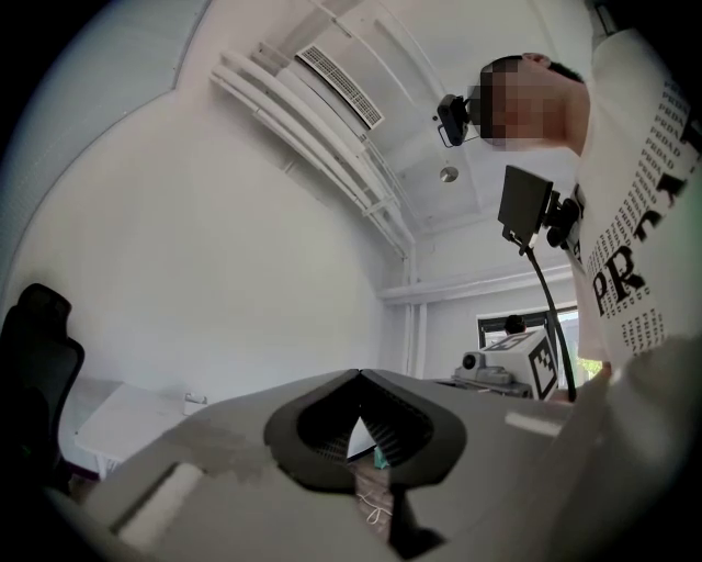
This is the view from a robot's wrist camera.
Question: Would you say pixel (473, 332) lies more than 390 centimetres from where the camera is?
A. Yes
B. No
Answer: B

